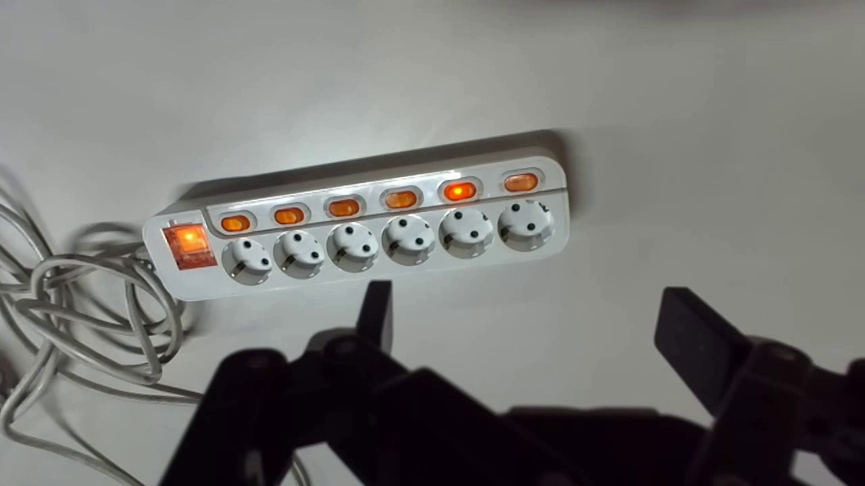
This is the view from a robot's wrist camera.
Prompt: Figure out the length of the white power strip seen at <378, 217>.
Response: The span of the white power strip seen at <378, 217> along its longest direction is 31.0 centimeters.

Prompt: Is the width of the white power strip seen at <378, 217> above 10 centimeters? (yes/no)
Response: no

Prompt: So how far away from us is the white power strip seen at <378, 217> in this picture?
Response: The distance from the camera to the white power strip seen at <378, 217> is 35.2 centimeters.

